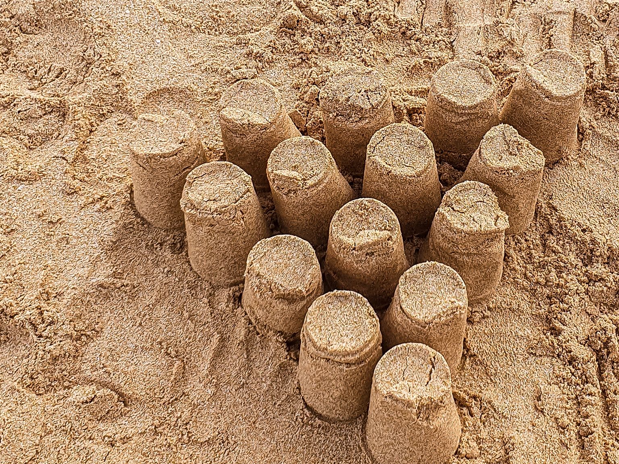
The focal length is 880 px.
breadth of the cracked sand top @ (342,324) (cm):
7.0
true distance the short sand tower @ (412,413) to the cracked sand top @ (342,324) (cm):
10.7
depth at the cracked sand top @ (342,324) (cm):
82.1
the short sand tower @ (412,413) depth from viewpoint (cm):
78.5
